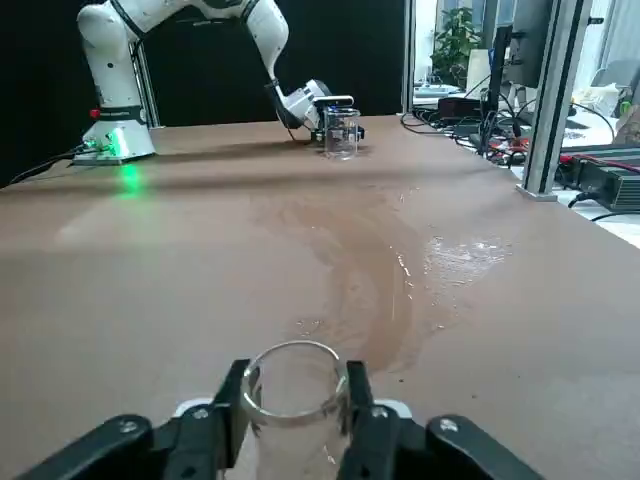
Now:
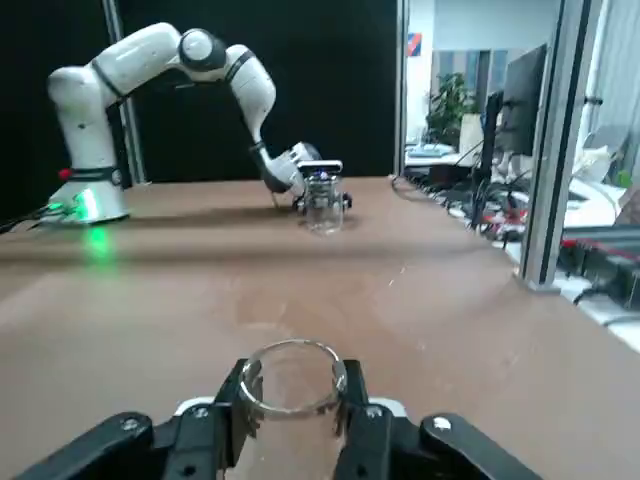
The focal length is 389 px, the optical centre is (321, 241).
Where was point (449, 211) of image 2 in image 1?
[457, 141]
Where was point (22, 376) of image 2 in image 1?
[119, 264]
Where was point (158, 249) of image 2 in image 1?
[194, 178]
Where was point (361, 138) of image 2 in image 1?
[370, 76]
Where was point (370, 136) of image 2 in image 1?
[379, 73]
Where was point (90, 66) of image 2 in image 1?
[108, 4]
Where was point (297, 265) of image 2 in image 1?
[323, 186]
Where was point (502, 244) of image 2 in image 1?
[506, 167]
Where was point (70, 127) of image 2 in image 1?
[100, 66]
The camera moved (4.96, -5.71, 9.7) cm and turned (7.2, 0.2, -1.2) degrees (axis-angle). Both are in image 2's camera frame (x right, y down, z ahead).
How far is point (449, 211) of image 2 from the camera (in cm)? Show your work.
Same point in image 1: (457, 141)
Lens distortion: small
Without the rotation = (457, 141) rotated by (-7.2, -0.2, 1.2) degrees = (454, 195)
Disparity in y = 195 - 211 = -16 px
Pixels from centre = 195 - 241 = -46 px
Depth = (focal length * move down - pixels from centre * move ahead) / disparity = (389 * (-5.71) - (-46) * 9.7) / (-16) = (-2221.19 - (-446.2)) / (-16) = -1774.99 / (-16) = 110.9 cm
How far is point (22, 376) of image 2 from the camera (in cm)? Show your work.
Same point in image 1: (119, 264)
Lens distortion: small
Without the rotation = (119, 264) rotated by (-7.2, -0.2, 1.2) degrees = (113, 309)
Disparity in x = 113 - 22 = 91 px
Pixels from centre = 113 - 321 = -208 px
Depth = (focal length * move right - pixels from centre * move ahead) / disparity = (389 * 4.96 - (-208) * 9.7) / 91 = (1929.44 - (-2017.6)) / 91 = 3947.04 / 91 = 43.4 cm
